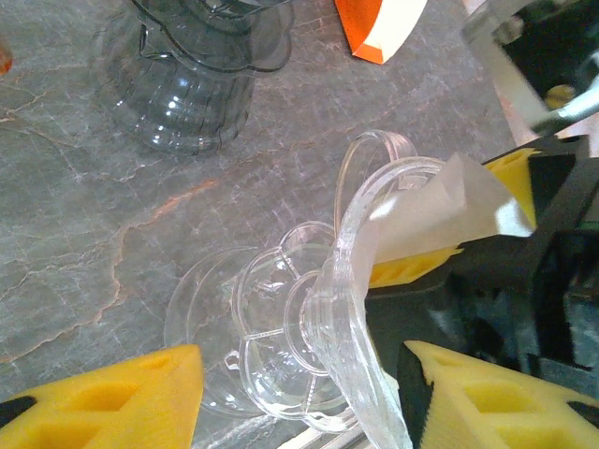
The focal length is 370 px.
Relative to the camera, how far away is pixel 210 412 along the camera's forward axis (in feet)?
0.758

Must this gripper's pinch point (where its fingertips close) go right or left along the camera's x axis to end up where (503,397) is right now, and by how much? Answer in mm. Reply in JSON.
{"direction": "right", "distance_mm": 39}

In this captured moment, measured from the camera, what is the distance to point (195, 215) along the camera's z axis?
0.849 ft

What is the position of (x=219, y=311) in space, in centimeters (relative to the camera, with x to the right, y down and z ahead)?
(-5.1, 5.8, 25.1)

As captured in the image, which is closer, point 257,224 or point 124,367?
point 124,367

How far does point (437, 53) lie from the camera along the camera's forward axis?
20.51 inches

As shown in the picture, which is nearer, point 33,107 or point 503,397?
point 503,397

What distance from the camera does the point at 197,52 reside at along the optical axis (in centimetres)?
17.4

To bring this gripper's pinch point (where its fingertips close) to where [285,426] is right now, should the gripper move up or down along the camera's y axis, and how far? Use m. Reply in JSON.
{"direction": "down", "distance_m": 0.106}

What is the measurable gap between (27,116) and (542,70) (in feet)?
0.838

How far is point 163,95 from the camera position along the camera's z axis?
212 millimetres

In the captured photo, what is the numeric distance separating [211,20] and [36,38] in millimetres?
132

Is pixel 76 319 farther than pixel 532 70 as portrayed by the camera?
Yes

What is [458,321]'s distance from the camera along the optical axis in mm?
105

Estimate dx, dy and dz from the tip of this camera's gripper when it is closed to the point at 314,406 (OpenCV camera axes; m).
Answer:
(0.013, 0.098, 0.174)

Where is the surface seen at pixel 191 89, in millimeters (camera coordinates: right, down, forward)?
(-59, -78, 209)

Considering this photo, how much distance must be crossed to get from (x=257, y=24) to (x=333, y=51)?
0.215 m

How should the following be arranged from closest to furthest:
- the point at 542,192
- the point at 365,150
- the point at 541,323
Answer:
the point at 541,323
the point at 542,192
the point at 365,150

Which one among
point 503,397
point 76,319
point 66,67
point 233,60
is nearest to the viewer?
point 503,397

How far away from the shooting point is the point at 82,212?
8.66 inches

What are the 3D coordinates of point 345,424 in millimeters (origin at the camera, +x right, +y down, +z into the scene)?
(39, 152, 280)

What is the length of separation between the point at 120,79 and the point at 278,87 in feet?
0.502

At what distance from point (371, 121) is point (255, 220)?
0.191 metres

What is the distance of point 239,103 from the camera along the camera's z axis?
0.242 meters

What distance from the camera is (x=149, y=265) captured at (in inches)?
9.19

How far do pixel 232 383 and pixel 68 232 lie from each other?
0.454 feet

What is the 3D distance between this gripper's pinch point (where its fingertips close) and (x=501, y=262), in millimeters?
58
